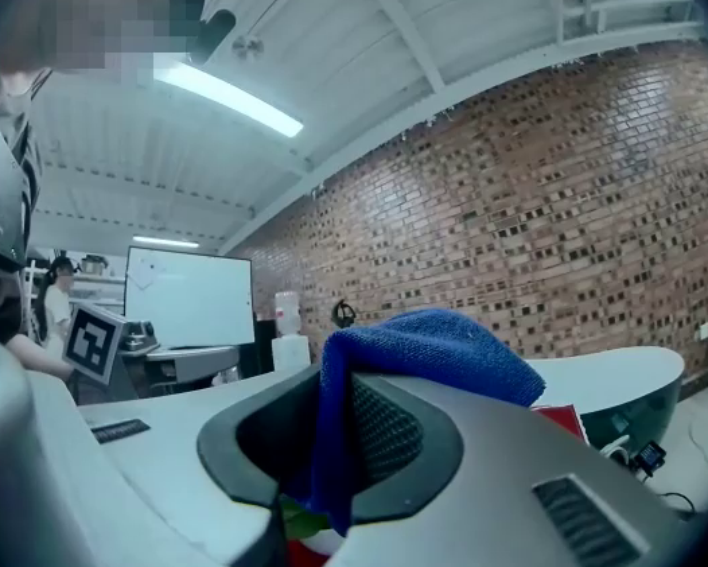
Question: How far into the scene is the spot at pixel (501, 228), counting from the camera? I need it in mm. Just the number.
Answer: 1199

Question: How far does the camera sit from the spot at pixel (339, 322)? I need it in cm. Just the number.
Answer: 136

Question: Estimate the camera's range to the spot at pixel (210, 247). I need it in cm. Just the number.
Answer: 415

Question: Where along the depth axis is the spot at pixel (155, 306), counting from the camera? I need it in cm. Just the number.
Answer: 134

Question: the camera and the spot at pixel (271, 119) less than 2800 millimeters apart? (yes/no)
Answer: yes

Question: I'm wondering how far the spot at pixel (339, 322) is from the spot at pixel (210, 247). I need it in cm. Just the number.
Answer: 448

